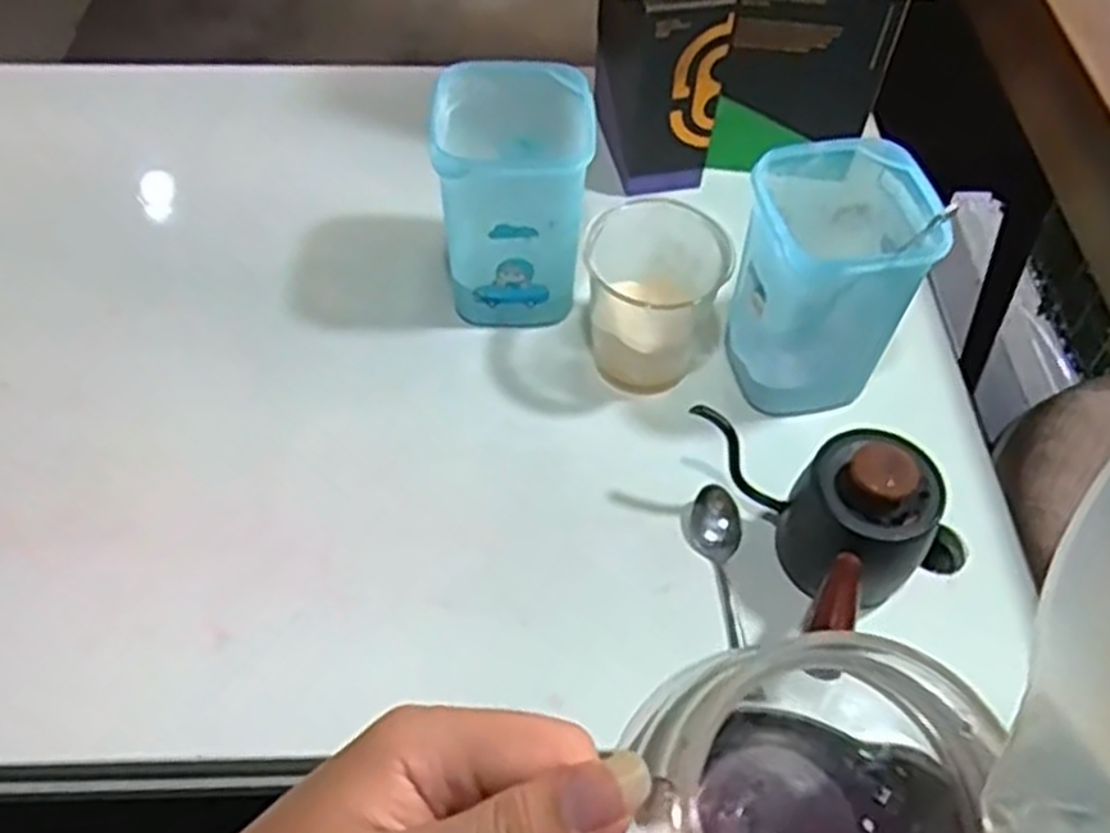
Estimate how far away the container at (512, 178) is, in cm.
63.7
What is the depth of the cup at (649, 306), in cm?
62.8
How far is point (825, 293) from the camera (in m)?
0.549
